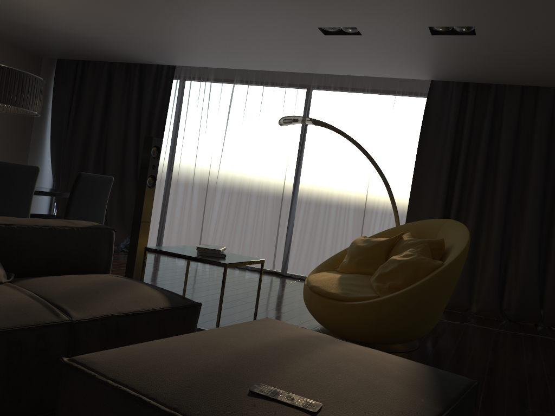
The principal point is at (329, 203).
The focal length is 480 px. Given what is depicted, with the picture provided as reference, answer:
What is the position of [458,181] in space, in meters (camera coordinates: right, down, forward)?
(1.41, -0.24, 5.22)

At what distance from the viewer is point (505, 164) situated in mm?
5072

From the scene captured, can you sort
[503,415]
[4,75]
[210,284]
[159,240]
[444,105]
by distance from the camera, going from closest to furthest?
[503,415]
[4,75]
[210,284]
[444,105]
[159,240]

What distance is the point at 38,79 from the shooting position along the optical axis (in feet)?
13.3

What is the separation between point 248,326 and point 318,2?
8.61 ft

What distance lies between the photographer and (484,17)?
349 cm

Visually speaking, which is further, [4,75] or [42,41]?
[42,41]

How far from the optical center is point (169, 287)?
4.52 metres

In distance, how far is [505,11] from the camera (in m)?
3.35

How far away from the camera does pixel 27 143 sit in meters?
6.72

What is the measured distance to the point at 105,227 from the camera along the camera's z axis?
2865 mm

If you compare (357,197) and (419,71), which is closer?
(419,71)

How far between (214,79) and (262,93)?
73cm

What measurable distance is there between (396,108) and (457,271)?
9.96ft

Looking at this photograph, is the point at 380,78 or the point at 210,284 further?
the point at 380,78

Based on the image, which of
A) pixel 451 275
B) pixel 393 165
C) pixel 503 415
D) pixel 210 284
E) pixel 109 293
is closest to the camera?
pixel 109 293

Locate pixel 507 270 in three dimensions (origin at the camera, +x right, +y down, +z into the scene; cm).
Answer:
(193, 73, 518)

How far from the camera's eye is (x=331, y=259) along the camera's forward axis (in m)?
4.37

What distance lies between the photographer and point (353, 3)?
3.57m

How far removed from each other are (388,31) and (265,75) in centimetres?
263

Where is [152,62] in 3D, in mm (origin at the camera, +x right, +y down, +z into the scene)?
(-2302, -1823, 6173)

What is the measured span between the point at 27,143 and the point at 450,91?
579cm

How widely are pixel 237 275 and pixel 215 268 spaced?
1.46ft
